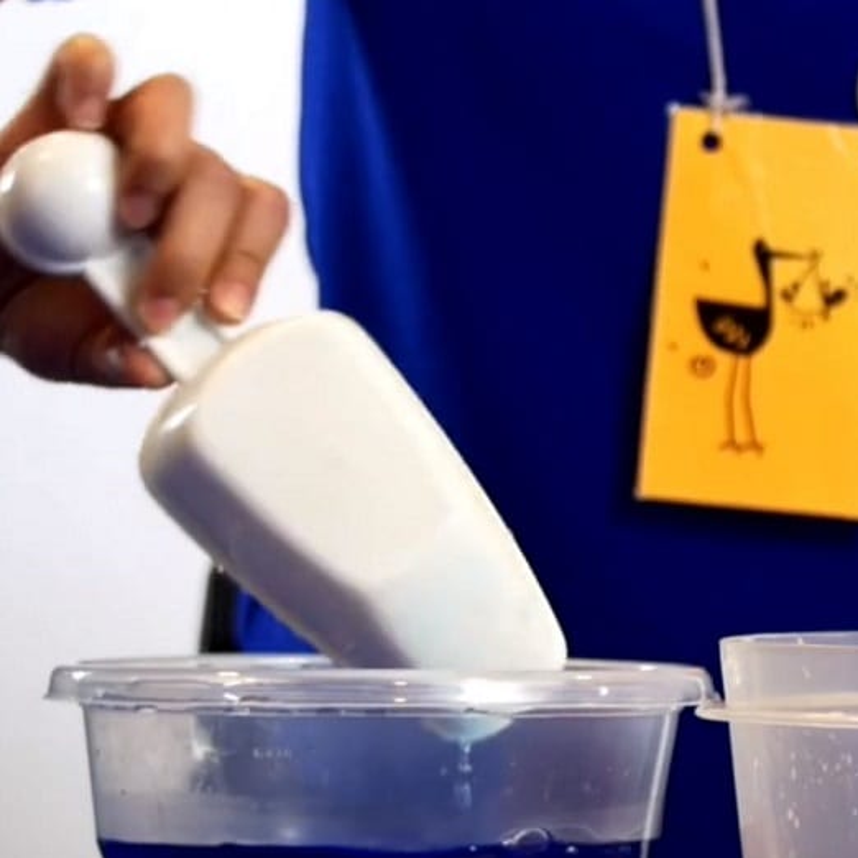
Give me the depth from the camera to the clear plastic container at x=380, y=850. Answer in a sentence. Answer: From the look of it, the clear plastic container at x=380, y=850 is 786 mm from the camera.
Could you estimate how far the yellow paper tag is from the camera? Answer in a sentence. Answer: The depth at the yellow paper tag is 1122 mm.
